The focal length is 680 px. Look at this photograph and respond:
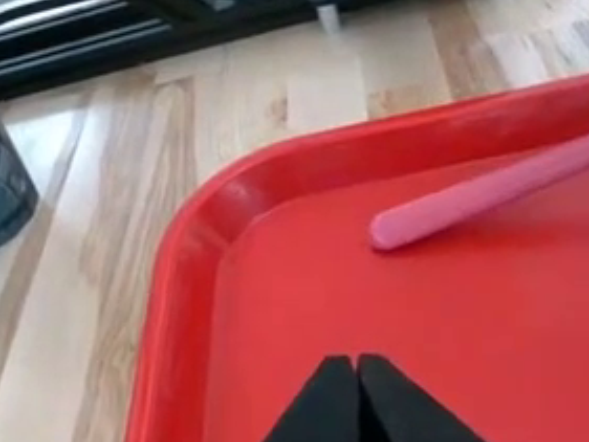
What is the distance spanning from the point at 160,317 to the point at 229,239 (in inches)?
2.62

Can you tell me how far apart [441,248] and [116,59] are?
0.286m

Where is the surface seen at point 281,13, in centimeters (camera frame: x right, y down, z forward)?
(-0.9, -13.2, 44.7)

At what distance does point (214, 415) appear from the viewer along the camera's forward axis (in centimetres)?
25.0

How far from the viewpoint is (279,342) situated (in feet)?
0.879

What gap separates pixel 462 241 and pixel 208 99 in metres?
0.198

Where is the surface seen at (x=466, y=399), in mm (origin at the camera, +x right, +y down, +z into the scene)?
(58, 61, 230)

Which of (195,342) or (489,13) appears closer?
(195,342)

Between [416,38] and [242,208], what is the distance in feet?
0.527

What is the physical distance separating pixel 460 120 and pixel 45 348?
0.691 feet

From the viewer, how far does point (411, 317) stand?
0.854ft

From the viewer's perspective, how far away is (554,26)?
378 millimetres

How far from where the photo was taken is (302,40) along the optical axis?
17.14 inches

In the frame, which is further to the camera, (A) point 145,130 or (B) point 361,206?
(A) point 145,130

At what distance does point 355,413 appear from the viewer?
0.267 feet

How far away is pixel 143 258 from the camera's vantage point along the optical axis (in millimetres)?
327

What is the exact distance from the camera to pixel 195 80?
436 millimetres

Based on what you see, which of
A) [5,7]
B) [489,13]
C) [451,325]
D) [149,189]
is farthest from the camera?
[5,7]

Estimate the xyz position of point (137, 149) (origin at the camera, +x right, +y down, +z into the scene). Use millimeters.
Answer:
(-91, -40, 396)

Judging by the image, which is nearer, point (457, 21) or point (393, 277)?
point (393, 277)

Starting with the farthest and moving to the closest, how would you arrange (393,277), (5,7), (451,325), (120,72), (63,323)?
(5,7) > (120,72) > (63,323) > (393,277) > (451,325)

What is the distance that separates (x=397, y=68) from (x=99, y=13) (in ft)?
0.755

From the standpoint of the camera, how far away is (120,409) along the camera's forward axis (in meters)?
0.264
